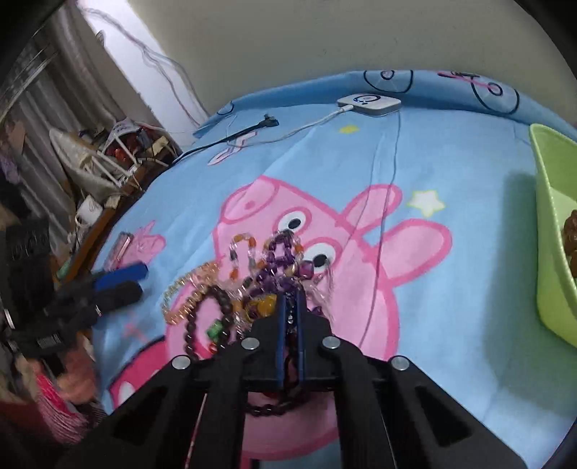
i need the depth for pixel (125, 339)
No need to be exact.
19cm
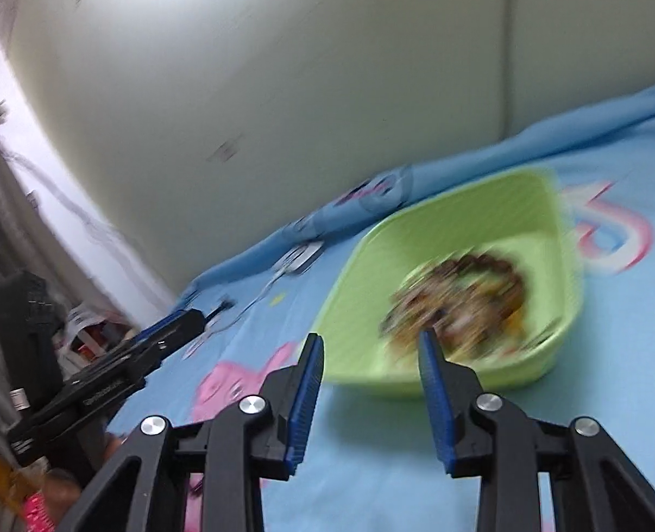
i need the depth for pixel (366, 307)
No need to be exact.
27cm
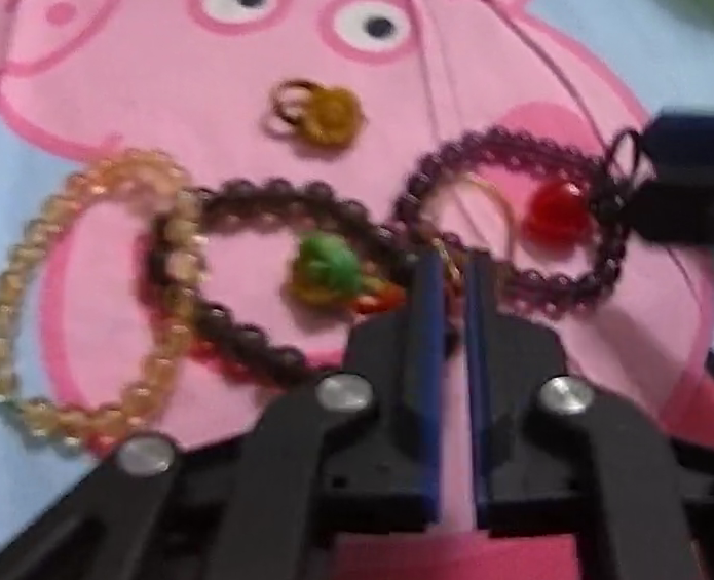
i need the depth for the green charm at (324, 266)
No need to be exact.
14cm
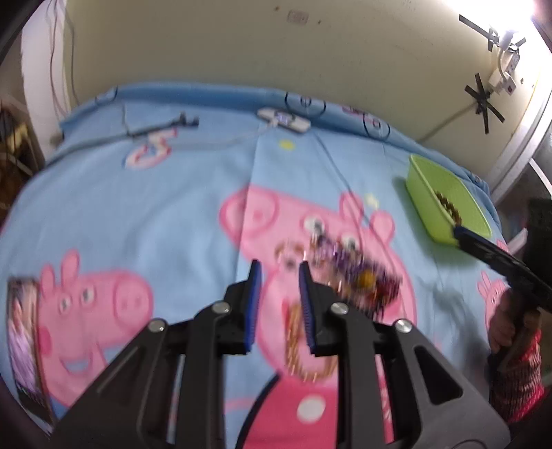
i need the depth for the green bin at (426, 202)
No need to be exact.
26cm
